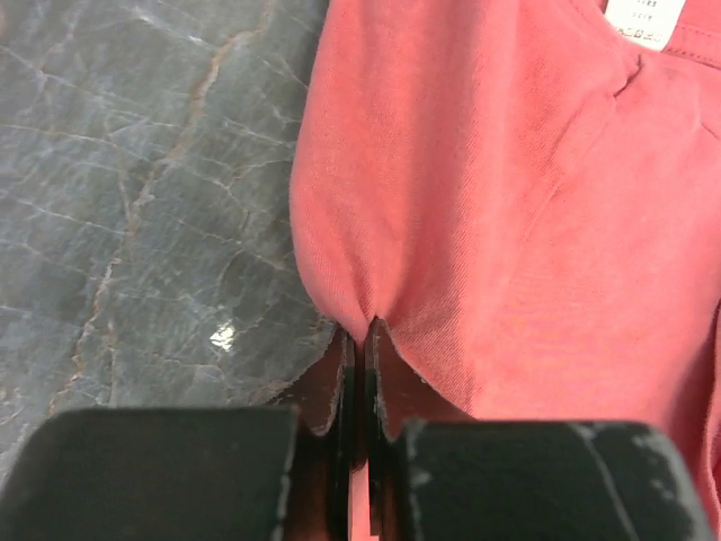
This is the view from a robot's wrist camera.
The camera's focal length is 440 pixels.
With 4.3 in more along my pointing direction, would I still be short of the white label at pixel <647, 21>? No.
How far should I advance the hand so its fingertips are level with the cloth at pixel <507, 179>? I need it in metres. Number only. 0.036
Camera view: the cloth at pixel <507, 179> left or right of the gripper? right
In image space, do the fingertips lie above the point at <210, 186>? No.
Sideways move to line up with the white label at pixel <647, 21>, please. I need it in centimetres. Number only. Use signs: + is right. 9.7
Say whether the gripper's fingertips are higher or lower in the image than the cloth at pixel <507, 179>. Lower.
